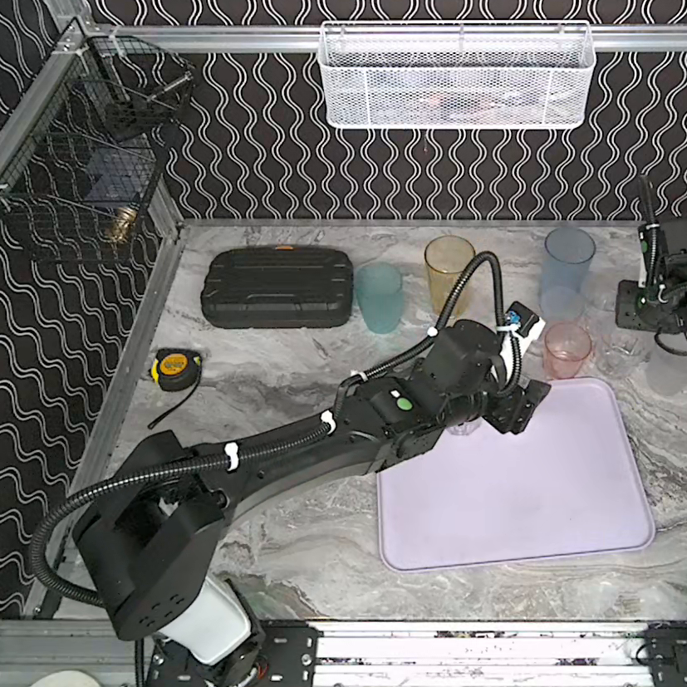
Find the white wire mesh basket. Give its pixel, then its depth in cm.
(480, 86), 62.2 cm
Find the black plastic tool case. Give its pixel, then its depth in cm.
(246, 287), 104.0 cm
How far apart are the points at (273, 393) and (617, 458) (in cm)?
54.3
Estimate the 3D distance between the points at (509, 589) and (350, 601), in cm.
20.9
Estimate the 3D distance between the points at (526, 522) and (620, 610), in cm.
15.7
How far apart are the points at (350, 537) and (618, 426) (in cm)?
42.9
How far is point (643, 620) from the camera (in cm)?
79.1
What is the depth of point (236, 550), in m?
0.85
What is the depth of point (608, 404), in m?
0.97
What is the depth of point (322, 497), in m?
0.89
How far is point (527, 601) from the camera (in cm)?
80.5
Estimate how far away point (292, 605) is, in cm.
80.3
